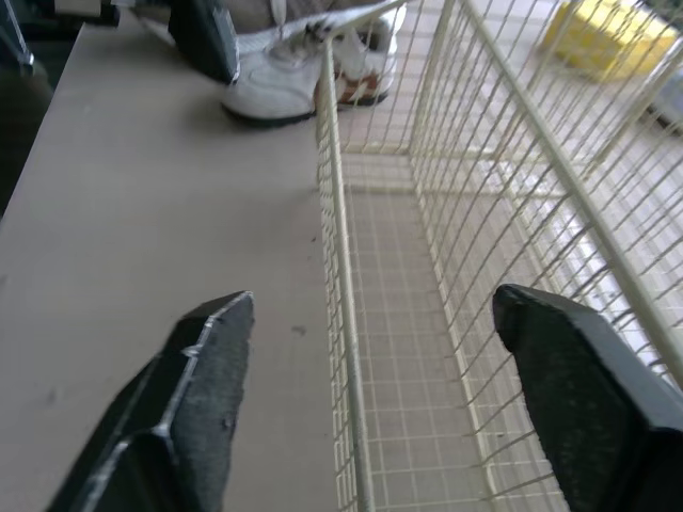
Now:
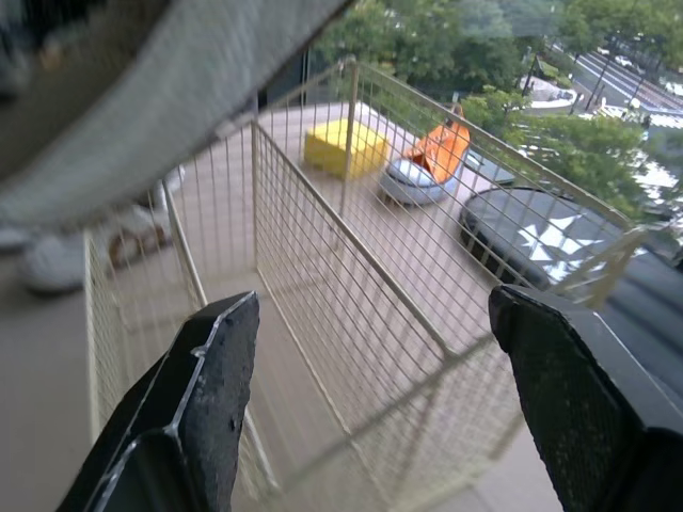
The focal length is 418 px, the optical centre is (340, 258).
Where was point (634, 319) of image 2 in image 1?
out of view
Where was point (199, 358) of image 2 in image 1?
on the gripper
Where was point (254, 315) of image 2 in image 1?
on the gripper
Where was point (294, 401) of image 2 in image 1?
hidden
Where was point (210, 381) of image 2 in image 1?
on the gripper
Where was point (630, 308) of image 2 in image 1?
out of view
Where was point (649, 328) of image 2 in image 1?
out of view
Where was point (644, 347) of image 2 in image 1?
out of view
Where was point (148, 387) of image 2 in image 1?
on the gripper
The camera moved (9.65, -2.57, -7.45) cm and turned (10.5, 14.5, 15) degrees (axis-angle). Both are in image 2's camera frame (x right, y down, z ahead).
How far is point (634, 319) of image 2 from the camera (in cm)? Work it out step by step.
Same point in image 1: out of view, so can't triangulate
Depth ≈ 38.3 cm
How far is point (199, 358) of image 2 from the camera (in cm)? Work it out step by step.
Same point in image 1: it moves with the camera, so can't triangulate
Depth ≈ 6.8 cm
